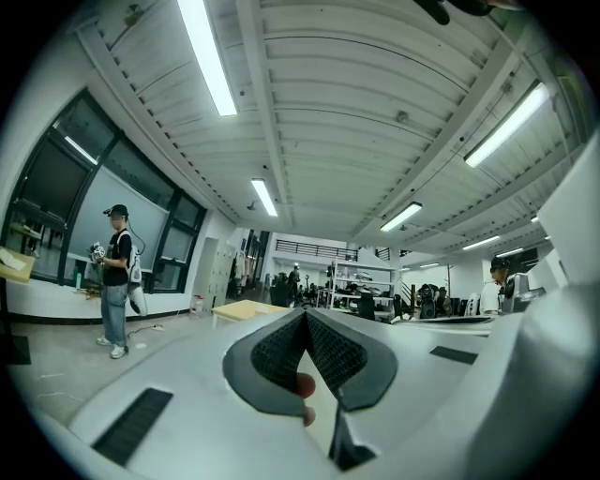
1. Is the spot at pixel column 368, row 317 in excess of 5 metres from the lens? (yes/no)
no
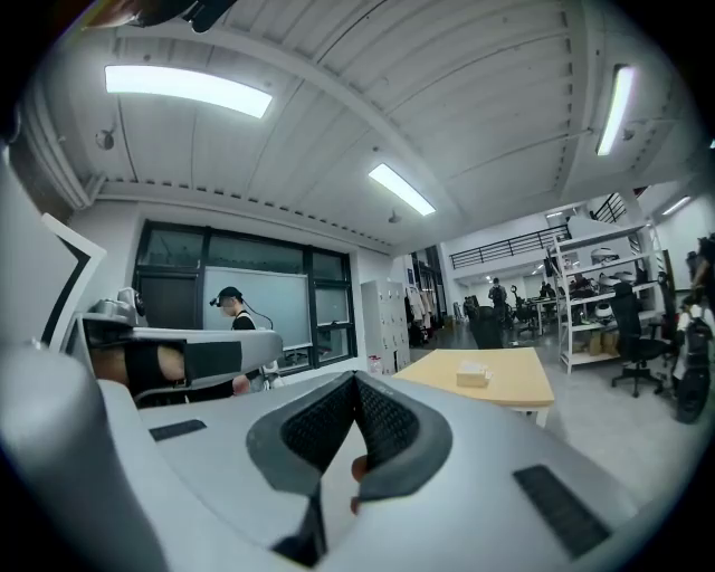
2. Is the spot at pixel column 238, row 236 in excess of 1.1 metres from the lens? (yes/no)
yes
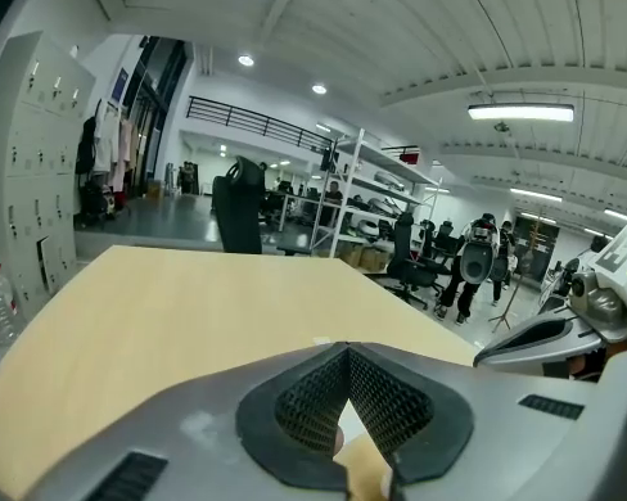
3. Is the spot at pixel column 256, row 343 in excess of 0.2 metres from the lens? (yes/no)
yes
